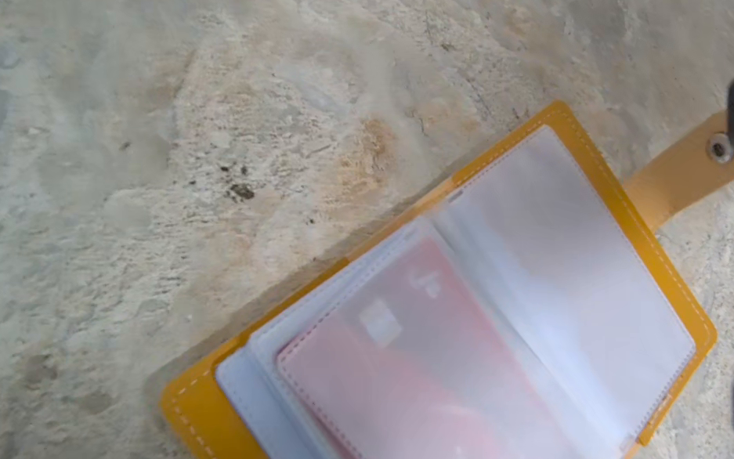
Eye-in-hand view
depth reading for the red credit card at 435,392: 5.5 inches.
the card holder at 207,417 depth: 5.2 inches.
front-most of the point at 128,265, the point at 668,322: The point at 128,265.
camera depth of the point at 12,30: 6.0 inches.
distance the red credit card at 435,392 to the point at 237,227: 2.7 inches.
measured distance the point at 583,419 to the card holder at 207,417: 4.2 inches.
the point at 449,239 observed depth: 6.2 inches.
